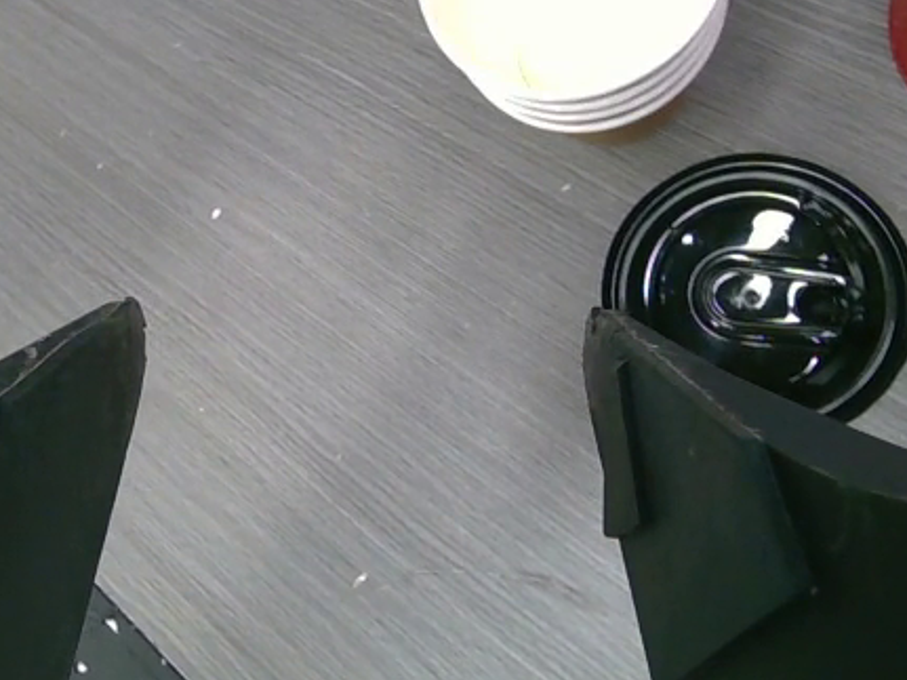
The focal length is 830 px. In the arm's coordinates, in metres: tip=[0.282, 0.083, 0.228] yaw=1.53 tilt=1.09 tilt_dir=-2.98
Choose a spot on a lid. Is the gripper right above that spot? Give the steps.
Lid: pixel (760, 262)
Going straight down, the gripper lands at: (546, 357)
Error right in the image ≈ 0.080 m
Error up in the image ≈ 0.029 m
Image right, in the arm's axes = (cos(yaw), sin(yaw)) = (cos(1.53), sin(1.53)) = (0.041, 0.999)
Image up, in the arm's axes = (-sin(yaw), cos(yaw)) = (-0.999, 0.041)
Move = error right · image right + error up · image up = 0.080 · (0.041, 0.999) + 0.029 · (-0.999, 0.041) = (-0.026, 0.081) m
Target = tip + move = (0.282, 0.083) + (-0.026, 0.081) = (0.256, 0.164) m
Length of the move = √((-0.026)² + 0.081²) = 0.085 m
Lined up (within 0.02 m)? 0.085 ≥ 0.02, so no
